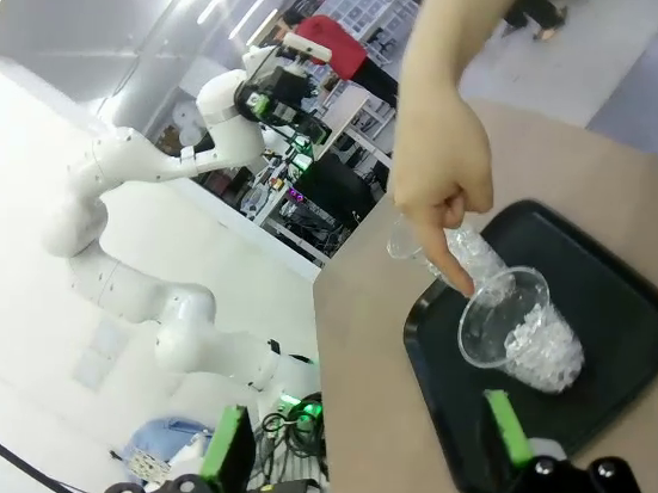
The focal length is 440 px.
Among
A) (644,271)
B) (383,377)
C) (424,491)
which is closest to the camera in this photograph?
(644,271)

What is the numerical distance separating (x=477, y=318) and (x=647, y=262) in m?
0.186

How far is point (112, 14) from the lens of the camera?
3.180 meters

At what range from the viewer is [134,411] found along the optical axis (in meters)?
1.362

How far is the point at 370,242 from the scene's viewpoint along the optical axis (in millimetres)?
1076

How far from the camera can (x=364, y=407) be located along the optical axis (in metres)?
0.641

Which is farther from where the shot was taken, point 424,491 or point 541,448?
point 424,491

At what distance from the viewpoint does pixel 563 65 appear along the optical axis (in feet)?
8.778

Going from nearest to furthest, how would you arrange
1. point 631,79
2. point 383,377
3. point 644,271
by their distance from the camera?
1. point 644,271
2. point 383,377
3. point 631,79

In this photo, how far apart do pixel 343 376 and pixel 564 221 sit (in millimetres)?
474

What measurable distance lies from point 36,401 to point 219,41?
15.645 ft

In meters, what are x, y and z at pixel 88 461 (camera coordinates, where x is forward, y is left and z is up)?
(1.290, 0.884, -0.775)

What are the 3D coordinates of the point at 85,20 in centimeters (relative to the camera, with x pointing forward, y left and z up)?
(290.1, 201.3, 192.2)

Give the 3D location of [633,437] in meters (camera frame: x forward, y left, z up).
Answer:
(0.261, -0.243, -0.146)

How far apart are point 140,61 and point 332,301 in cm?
402.8

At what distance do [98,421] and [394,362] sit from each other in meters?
1.222

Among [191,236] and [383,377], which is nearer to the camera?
[383,377]

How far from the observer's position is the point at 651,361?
286mm

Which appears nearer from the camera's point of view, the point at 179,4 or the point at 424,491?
the point at 424,491

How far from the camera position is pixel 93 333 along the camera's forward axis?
132.8 cm

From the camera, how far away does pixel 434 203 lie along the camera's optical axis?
1.104ft

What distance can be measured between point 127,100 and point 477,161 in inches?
180.87

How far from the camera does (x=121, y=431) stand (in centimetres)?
134.1
